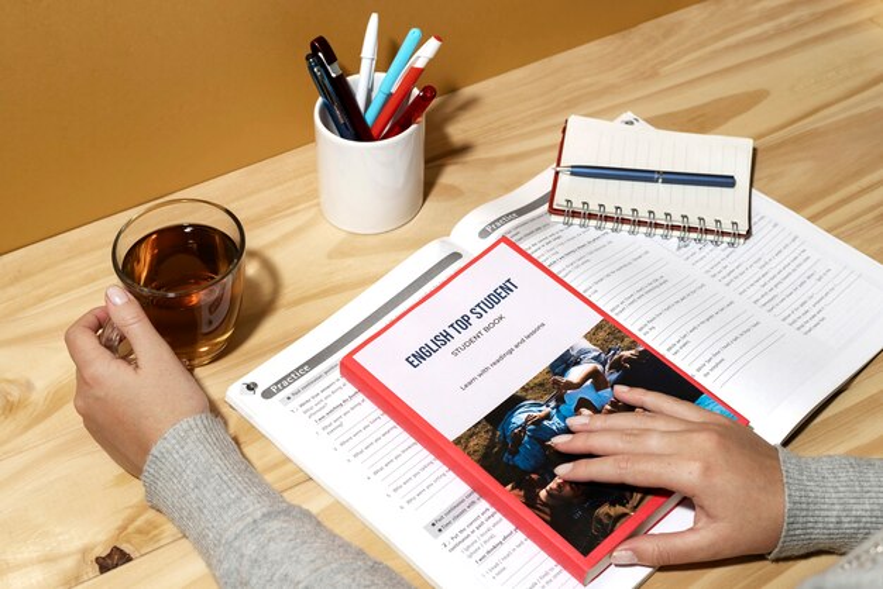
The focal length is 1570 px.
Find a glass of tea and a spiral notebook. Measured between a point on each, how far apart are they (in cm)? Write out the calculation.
Glass of tea: pixel (182, 276), depth ≈ 106.5 cm
Spiral notebook: pixel (653, 181), depth ≈ 116.3 cm
Gap in the image plane ≈ 34.0 cm
Depth gap = 116.3 - 106.5 = 9.8 cm
Distance = sqrt(gap in the image plane^2 + depth gap^2) = sqrt(34.0^2 + 9.8^2) = 35.4 cm
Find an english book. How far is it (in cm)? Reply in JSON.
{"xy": [521, 396], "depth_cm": 102.8}
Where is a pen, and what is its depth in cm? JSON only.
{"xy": [650, 176], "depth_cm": 116.2}
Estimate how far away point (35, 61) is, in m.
1.048
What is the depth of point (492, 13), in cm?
122.9
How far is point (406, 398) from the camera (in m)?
1.028
